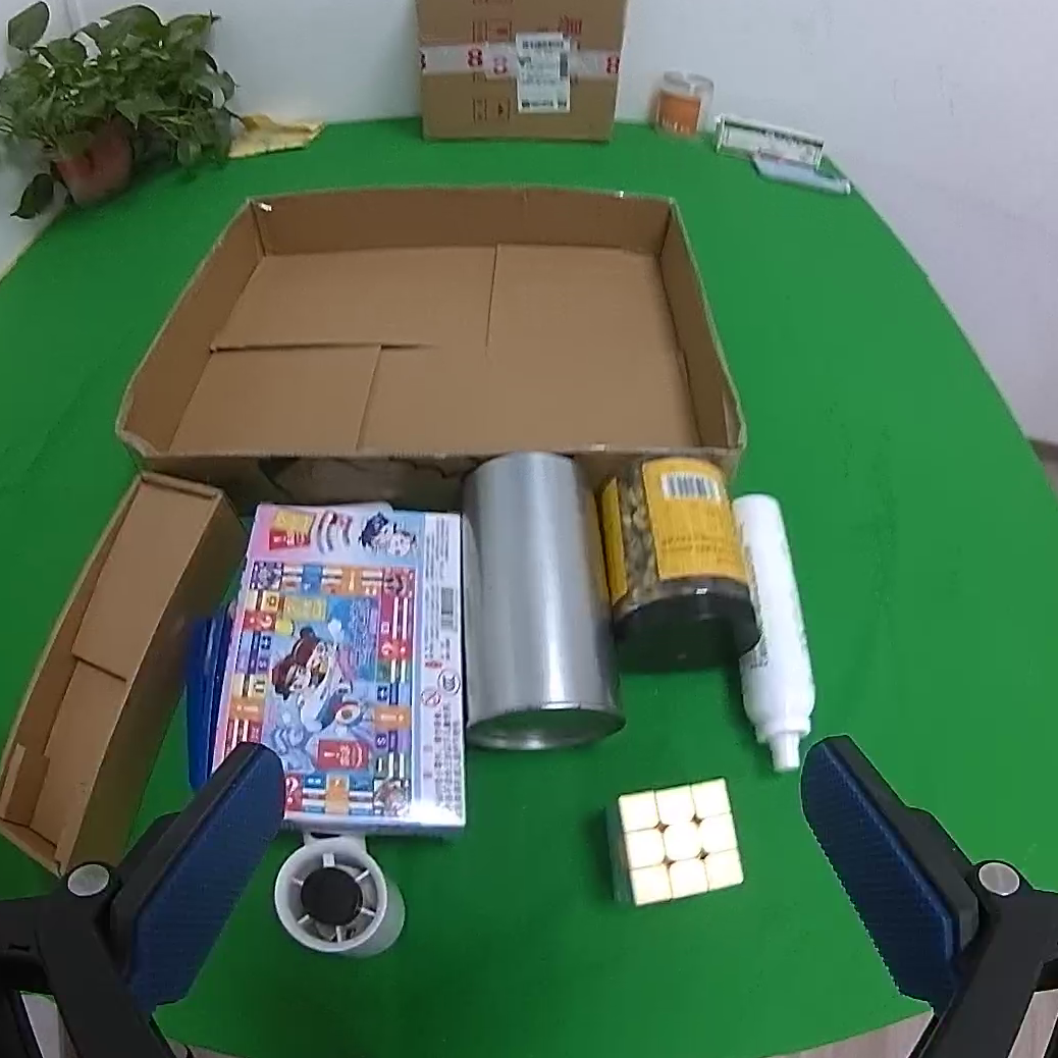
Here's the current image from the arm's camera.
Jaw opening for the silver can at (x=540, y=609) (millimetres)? 69 millimetres.
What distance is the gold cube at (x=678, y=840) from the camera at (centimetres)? 27.4 centimetres.
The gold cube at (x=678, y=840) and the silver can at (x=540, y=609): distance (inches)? 5.1 inches.
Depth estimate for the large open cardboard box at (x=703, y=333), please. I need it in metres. 0.439 metres.
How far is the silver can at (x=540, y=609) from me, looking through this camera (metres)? 0.300 metres.
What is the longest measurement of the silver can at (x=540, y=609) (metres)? 0.157 metres.
